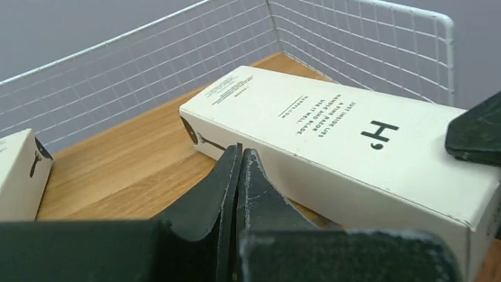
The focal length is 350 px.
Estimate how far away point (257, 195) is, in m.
0.09
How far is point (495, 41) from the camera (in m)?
0.57
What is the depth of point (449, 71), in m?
0.15
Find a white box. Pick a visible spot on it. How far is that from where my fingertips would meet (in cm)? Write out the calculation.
Where the fingertips would meet: pixel (243, 157), depth ≈ 14.8 cm
White box: pixel (358, 155), depth ≈ 13.4 cm
Forward = object depth − fingertip depth = 13.4 − 14.8 = -1.4 cm
Right of the fingertips ≈ 4.5 cm
Down from the fingertips ≈ -0.3 cm
Straight-line distance = √(forward² + right² + down²) = √((-1.4)² + 4.5² + (-0.3)²) = 4.7 cm
